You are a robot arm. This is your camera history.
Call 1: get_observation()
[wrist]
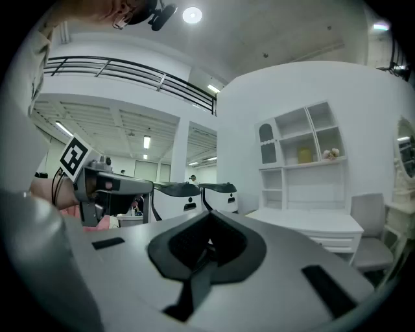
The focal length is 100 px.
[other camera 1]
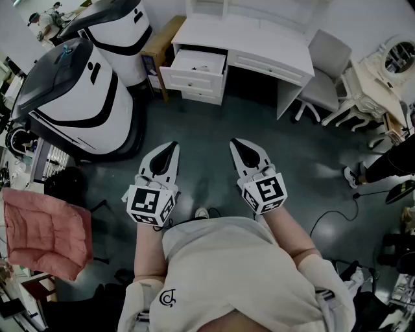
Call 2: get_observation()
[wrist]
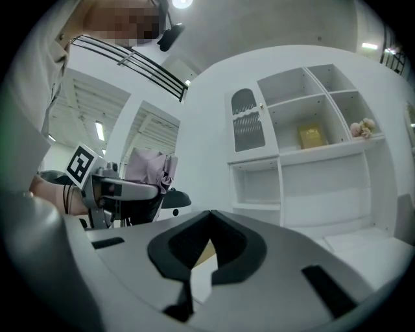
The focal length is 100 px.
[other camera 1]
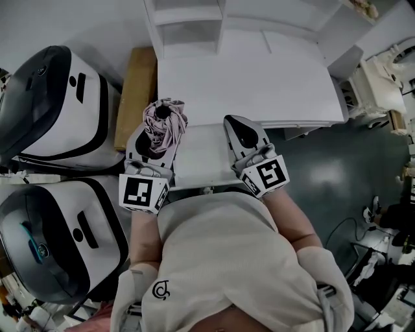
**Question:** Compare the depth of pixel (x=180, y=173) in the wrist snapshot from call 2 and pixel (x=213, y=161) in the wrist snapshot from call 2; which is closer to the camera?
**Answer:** Pixel (x=213, y=161) in the wrist snapshot from call 2.

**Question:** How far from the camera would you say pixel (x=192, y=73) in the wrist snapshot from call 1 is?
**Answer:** 3.16 metres.

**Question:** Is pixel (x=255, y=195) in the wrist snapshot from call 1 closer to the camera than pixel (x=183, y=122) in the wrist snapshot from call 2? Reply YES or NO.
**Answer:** YES.

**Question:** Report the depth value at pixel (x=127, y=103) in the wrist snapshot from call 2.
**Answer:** 1.06 metres.

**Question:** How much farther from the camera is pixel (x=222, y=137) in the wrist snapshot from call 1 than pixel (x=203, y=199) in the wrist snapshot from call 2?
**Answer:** 1.28 metres.

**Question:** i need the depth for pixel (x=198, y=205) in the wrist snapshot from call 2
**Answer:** 1.02 metres.

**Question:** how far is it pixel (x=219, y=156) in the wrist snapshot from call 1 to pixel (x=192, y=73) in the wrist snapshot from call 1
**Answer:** 3.68 metres.

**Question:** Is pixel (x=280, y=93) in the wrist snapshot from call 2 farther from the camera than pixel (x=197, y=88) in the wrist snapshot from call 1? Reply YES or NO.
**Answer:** NO.

